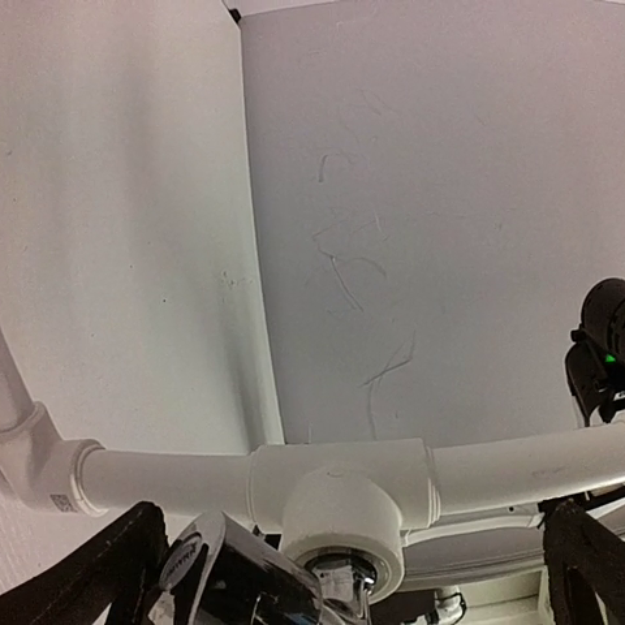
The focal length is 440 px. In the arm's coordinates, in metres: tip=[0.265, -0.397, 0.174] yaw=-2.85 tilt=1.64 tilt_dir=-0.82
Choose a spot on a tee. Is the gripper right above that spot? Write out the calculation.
Tee: at (345, 500)
Spot straight below the gripper: (276, 537)
Gap right in the image ≈ 0.004 m
Gap up in the image ≈ 0.028 m
Image right, in the arm's axes = (cos(yaw), sin(yaw)) = (cos(-2.85), sin(-2.85)) = (-0.958, -0.287)
Image up, in the arm's axes = (-sin(yaw), cos(yaw)) = (0.287, -0.958)
Move = gap right × image right + gap up × image up = 0.004 × (-0.958, -0.287) + 0.028 × (0.287, -0.958) = (0.004, -0.028) m
New position = tip + move = (0.265, -0.397) + (0.004, -0.028) = (0.269, -0.425) m
Distance to move = √(0.004² + (-0.028)²) = 0.028 m
Lined up (within 0.02 m)? 0.028 ≥ 0.02, so no
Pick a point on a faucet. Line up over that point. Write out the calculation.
Faucet: at (235, 573)
Spot straight below the gripper: (276, 537)
Gap right in the image ≈ -0.001 m
Gap up in the image ≈ -0.018 m
Image right, in the arm's axes = (cos(yaw), sin(yaw)) = (cos(-2.85), sin(-2.85)) = (-0.958, -0.287)
Image up, in the arm's axes = (-sin(yaw), cos(yaw)) = (0.287, -0.958)
Move = gap right × image right + gap up × image up = -0.001 × (-0.958, -0.287) + (-0.018) × (0.287, -0.958) = (-0.004, 0.018) m
New position = tip + move = (0.265, -0.397) + (-0.004, 0.018) = (0.261, -0.379) m
Distance to move = √((-0.004)² + 0.018²) = 0.018 m
Lined up already (within 0.02 m)? 0.018 < 0.02, so yes
